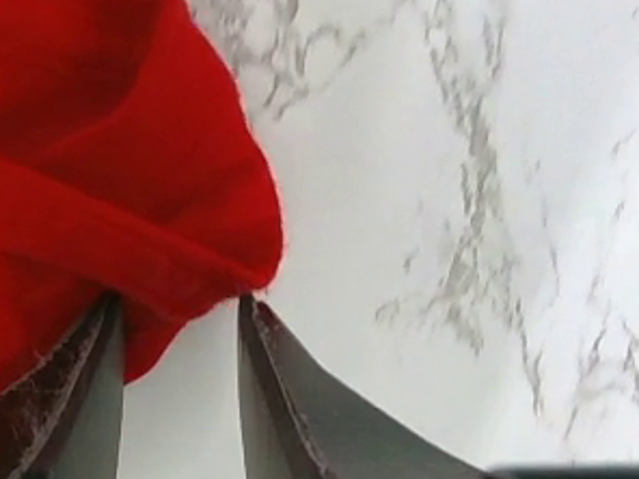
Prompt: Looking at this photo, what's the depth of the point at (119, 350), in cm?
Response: 13.5 centimetres.

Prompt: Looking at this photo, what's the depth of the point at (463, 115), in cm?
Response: 18.9 centimetres.

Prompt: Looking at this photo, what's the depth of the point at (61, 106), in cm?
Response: 13.4 centimetres.

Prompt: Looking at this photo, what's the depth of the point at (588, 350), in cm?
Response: 22.6 centimetres.

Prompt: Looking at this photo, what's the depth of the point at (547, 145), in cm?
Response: 20.4 centimetres.

